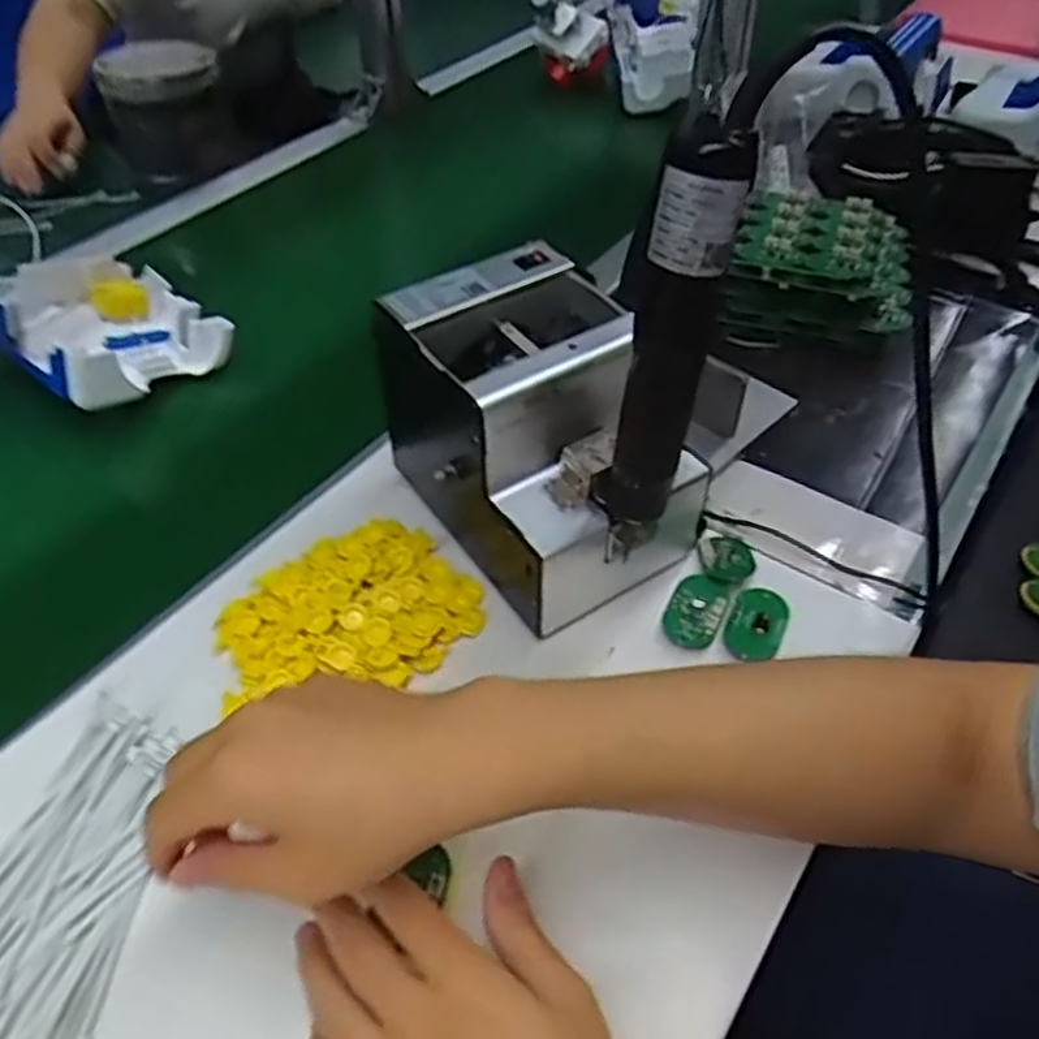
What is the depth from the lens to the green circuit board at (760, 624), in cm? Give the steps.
Edge pixels: (754, 587), (754, 662)
Real size across the line of sight: about 4.5 cm
Size in pixels = 662 - 587 = 75 px
Focal length: about 860 px
Distance from the camera = focal length * real size / size in pixels = 860 * 4.5 / 75 = 51.6 cm
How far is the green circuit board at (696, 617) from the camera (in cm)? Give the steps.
Edge pixels: (711, 577), (677, 646)
Real size across the line of sight: about 4.7 cm
Size in pixels = sqrt((711 - 677)^2 + (646 - 577)^2) = 77 px
Distance from the camera = focal length * real size / size in pixels = 860 * 4.7 / 77 = 52.5 cm
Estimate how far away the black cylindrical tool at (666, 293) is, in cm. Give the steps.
Edge pixels: (720, 120), (615, 521)
Real size across the line of sight: about 19.7 cm
Size in pixels = sqrt((720 - 615)^2 + (521 - 120)^2) = 415 px
Distance from the camera = focal length * real size / size in pixels = 860 * 19.7 / 415 = 40.8 cm
